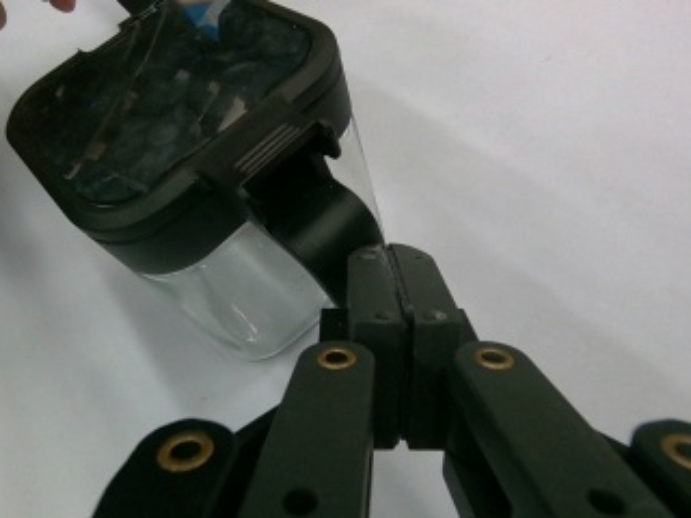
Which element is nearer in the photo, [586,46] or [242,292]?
[242,292]

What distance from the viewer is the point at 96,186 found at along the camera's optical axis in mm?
105

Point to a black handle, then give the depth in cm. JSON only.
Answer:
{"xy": [318, 216], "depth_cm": 8.8}

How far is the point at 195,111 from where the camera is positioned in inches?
4.33

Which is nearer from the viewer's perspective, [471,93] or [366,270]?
[366,270]

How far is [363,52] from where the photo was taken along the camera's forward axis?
0.250 meters

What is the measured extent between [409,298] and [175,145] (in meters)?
0.064

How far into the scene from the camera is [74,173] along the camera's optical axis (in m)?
0.109

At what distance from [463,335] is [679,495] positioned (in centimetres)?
3.5

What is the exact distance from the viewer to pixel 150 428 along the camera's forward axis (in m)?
0.164

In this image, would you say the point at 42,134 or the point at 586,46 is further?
the point at 586,46

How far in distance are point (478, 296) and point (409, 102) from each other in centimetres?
10.7

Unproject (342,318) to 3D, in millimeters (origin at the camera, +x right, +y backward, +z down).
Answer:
(-1, -87, 11)

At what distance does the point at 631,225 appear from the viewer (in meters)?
0.164

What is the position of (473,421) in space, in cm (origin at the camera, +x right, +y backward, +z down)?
(1.7, -6.1, 2.1)

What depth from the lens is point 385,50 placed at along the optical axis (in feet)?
0.808

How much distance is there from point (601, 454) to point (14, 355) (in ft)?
0.724

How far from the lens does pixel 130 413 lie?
0.169 metres
